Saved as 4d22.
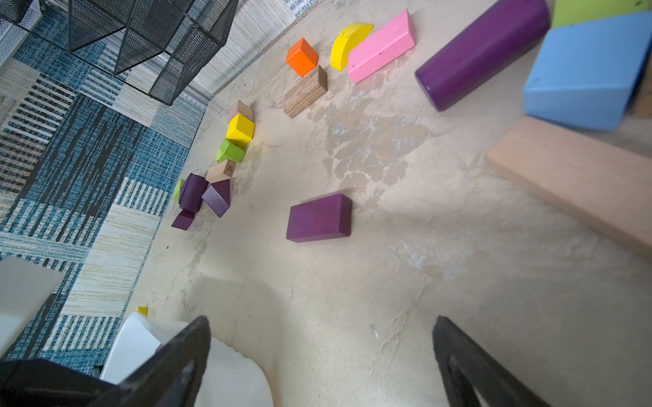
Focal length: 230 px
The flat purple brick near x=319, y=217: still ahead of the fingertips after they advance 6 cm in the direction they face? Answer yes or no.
Yes.
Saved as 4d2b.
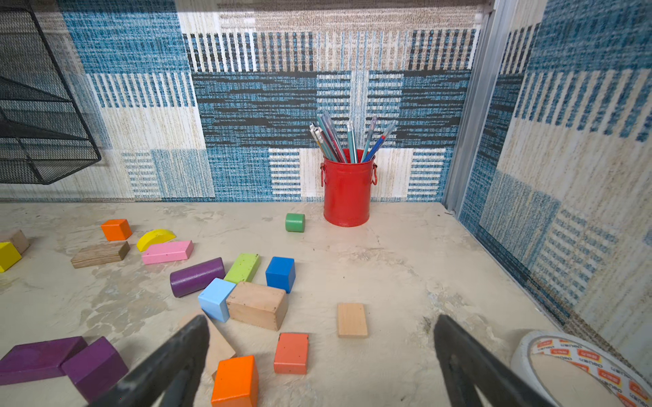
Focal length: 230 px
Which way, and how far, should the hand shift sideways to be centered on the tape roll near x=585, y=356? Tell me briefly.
Best guess: 24 cm to the right.
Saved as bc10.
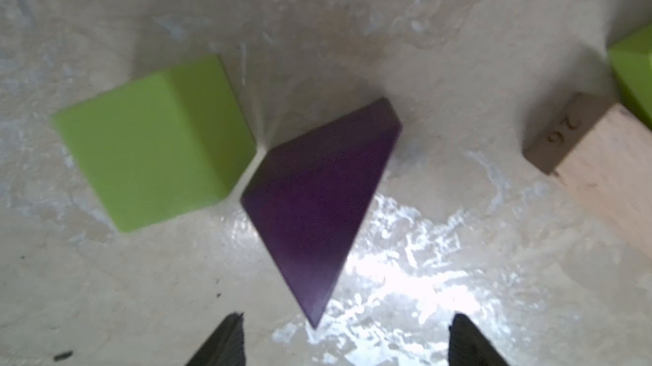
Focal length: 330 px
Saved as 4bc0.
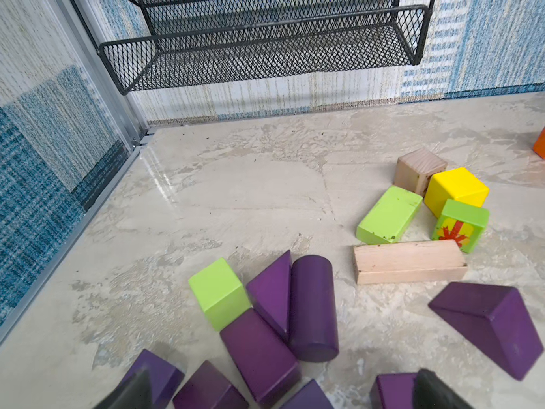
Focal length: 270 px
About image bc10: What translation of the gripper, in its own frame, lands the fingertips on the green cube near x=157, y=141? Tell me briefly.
4 cm to the left, 6 cm up and 0 cm forward in the gripper frame.
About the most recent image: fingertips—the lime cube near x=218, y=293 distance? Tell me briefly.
Close to 9 cm.
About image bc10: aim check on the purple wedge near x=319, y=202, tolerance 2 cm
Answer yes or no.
No.
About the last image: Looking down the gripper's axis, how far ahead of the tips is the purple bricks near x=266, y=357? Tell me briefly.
4 cm or so.
